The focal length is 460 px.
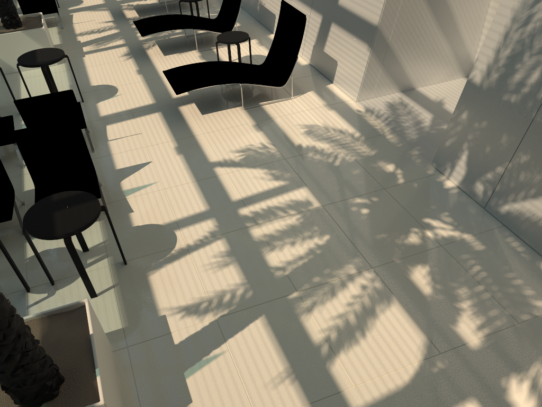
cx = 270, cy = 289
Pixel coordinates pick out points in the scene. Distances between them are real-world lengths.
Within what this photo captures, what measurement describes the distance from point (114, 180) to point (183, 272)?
205 centimetres

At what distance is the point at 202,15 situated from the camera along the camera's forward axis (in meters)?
10.4

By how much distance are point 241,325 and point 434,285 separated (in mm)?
1891

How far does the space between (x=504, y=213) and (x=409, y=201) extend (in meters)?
1.00

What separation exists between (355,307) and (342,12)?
5.30 m

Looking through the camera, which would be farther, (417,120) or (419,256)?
(417,120)

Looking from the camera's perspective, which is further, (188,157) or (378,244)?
(188,157)

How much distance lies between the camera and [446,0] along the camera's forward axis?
6.57m

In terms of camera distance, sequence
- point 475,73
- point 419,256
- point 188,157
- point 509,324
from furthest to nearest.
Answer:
point 188,157
point 475,73
point 419,256
point 509,324

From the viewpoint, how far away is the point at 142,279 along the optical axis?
466 centimetres

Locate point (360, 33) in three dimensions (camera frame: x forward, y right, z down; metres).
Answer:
(6.80, 1.32, -3.77)

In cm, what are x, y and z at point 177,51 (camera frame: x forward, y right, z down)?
(893, -181, -460)

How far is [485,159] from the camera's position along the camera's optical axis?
5.10m

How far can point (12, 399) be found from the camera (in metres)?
2.98

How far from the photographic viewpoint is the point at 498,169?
4966mm

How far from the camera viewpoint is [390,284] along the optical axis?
4.47m

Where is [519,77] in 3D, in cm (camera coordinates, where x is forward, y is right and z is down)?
(460, 248, -211)

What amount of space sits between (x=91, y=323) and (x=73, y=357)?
288mm

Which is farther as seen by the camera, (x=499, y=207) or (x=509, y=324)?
(x=499, y=207)

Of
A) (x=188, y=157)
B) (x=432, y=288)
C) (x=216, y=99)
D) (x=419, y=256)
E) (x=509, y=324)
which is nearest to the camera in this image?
(x=509, y=324)

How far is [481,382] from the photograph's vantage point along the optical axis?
369cm

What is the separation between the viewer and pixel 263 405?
363cm

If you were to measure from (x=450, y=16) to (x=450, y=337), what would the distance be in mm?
5306
